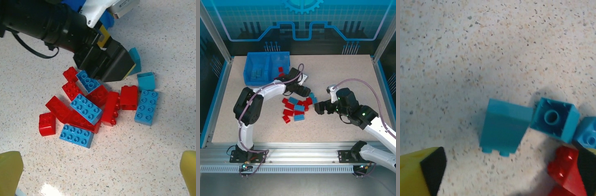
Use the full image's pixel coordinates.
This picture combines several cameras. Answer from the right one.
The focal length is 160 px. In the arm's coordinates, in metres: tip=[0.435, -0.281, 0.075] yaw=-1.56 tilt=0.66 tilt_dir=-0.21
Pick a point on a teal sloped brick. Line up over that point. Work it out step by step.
Teal sloped brick: at (503, 126)
Going straight down, the gripper lands at: (504, 148)
Offset right in the image ≈ -0.003 m
Offset up in the image ≈ 0.017 m
Image right, in the arm's axes = (cos(yaw), sin(yaw)) = (cos(-1.56), sin(-1.56)) = (0.011, -1.000)
Image up, in the arm's axes = (-sin(yaw), cos(yaw)) = (1.000, 0.011)
Move = offset right × image right + offset up × image up = -0.003 × (0.011, -1.000) + 0.017 × (1.000, 0.011) = (0.017, 0.003) m
Goal = tip + move = (0.435, -0.281) + (0.017, 0.003) = (0.452, -0.278) m
Distance to move = √(0.017² + 0.003²) = 0.017 m
Already lined up (within 0.02 m)? 0.017 < 0.02, so yes
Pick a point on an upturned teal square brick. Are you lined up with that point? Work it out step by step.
Upturned teal square brick: at (555, 119)
Going straight down, the gripper lands at: (504, 148)
Offset right in the image ≈ 0.046 m
Offset up in the image ≈ 0.023 m
Image right, in the arm's axes = (cos(yaw), sin(yaw)) = (cos(-1.56), sin(-1.56)) = (0.011, -1.000)
Image up, in the arm's axes = (-sin(yaw), cos(yaw)) = (1.000, 0.011)
Move = offset right × image right + offset up × image up = 0.046 × (0.011, -1.000) + 0.023 × (1.000, 0.011) = (0.024, -0.046) m
Goal = tip + move = (0.435, -0.281) + (0.024, -0.046) = (0.459, -0.327) m
Distance to move = √(0.024² + (-0.046)²) = 0.052 m
Lined up (within 0.02 m)? 0.052 ≥ 0.02, so no
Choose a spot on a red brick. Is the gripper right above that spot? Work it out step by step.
Red brick: at (566, 165)
Going straight down, the gripper lands at: (504, 148)
Offset right in the image ≈ 0.051 m
Offset up in the image ≈ -0.014 m
Image right, in the arm's axes = (cos(yaw), sin(yaw)) = (cos(-1.56), sin(-1.56)) = (0.011, -1.000)
Image up, in the arm's axes = (-sin(yaw), cos(yaw)) = (1.000, 0.011)
Move = offset right × image right + offset up × image up = 0.051 × (0.011, -1.000) + (-0.014) × (1.000, 0.011) = (-0.013, -0.051) m
Goal = tip + move = (0.435, -0.281) + (-0.013, -0.051) = (0.422, -0.332) m
Distance to move = √((-0.013)² + (-0.051)²) = 0.053 m
Lined up (within 0.02 m)? 0.053 ≥ 0.02, so no
